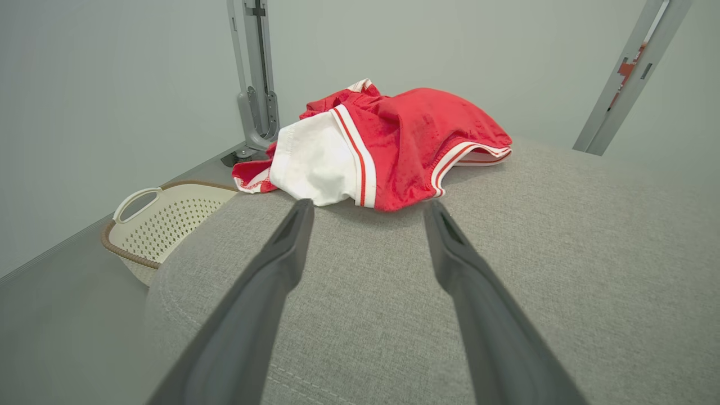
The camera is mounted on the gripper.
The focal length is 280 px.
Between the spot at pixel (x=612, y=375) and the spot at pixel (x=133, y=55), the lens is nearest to the spot at pixel (x=612, y=375).
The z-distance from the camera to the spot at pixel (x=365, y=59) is 82 centimeters.
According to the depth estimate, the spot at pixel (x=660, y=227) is 28 centimeters from the camera.
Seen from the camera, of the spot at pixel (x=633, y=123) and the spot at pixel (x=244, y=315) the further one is the spot at pixel (x=633, y=123).
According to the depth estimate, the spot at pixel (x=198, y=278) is 22 centimeters from the camera.
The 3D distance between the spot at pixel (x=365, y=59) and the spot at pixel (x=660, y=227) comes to 76 centimeters.
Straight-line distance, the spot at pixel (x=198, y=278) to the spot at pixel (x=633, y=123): 94 centimeters.
